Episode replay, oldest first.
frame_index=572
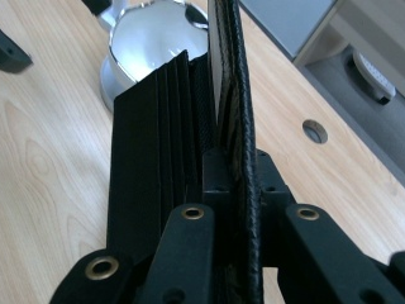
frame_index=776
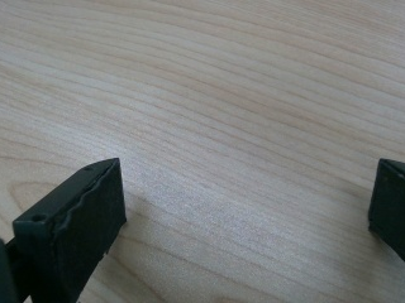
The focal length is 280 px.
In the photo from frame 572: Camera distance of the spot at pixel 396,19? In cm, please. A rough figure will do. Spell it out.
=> one hundred nine centimetres
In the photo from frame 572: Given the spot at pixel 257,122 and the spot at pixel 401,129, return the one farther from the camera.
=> the spot at pixel 401,129
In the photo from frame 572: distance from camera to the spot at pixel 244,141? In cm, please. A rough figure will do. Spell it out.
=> seven centimetres
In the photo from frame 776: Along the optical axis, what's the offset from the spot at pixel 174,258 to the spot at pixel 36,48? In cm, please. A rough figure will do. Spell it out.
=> five centimetres
